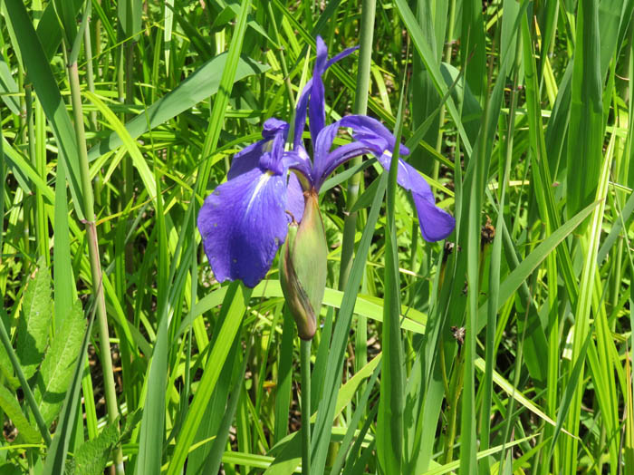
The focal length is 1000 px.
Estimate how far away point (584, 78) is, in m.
0.50
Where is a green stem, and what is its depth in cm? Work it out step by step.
Location: (305, 404)
Edges: (305, 340), (306, 474)
Size in pixels = √((306 − 305)² + (474 − 340)²) = 134 px
True size ≈ 5.3 cm
Distance from the camera = focal length × true size / size in pixels = 1000 × 5.3 / 134 = 39.6 cm
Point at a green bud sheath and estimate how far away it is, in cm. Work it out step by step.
Location: (305, 266)
Edges: (303, 339), (311, 190)
Size in pixels = √((311 − 303)² + (339 − 190)²) = 149 px
True size ≈ 5.9 cm
Distance from the camera = focal length × true size / size in pixels = 1000 × 5.9 / 149 = 39.6 cm
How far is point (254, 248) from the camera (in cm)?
37.9
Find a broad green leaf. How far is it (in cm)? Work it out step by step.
Location: (60, 363)
Edges: (44, 421), (79, 301)
Size in pixels = √((79 − 44)² + (421 − 301)²) = 125 px
True size ≈ 5.5 cm
Distance from the camera = focal length × true size / size in pixels = 1000 × 5.5 / 125 = 44.0 cm
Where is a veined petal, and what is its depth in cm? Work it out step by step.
Location: (244, 226)
Edges: (228, 279), (261, 169)
Size in pixels = √((261 − 228)² + (279 − 169)²) = 115 px
True size ≈ 4.4 cm
Distance from the camera = focal length × true size / size in pixels = 1000 × 4.4 / 115 = 38.3 cm
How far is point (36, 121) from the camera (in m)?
0.59
